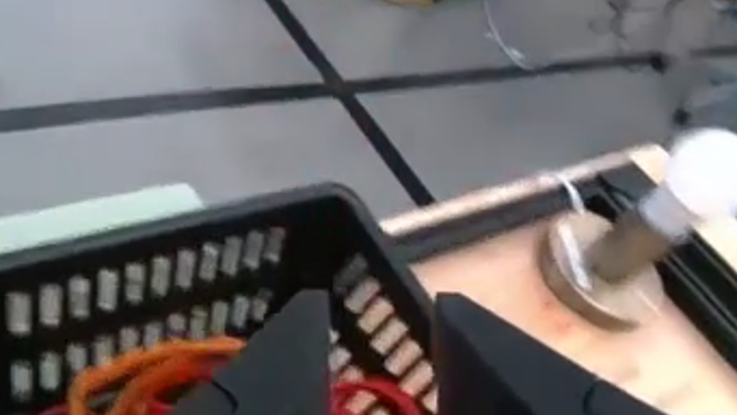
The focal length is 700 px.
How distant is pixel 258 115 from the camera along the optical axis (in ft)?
6.145

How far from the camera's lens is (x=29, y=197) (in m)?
1.405

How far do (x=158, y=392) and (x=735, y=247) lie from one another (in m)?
0.628

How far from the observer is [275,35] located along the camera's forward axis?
7.113 ft

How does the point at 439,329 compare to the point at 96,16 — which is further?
the point at 96,16

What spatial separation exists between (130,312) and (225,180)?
4.974ft

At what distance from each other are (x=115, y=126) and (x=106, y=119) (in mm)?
27

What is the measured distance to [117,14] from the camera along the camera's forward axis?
76.21 inches

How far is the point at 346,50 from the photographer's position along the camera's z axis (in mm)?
2272

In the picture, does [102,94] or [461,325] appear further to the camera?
[102,94]

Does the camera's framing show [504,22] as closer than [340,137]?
No

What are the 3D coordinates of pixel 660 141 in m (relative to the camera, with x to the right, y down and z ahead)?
(1.079, -0.245, 2.674)

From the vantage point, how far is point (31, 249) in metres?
0.151

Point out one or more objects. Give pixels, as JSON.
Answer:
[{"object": "mesh tray", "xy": [165, 279]}]

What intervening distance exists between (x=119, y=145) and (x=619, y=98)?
1.974 metres

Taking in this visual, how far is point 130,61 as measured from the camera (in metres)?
1.820

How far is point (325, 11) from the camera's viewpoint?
237.9cm

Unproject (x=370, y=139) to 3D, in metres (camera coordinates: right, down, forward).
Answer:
(0.002, -0.194, 2.001)
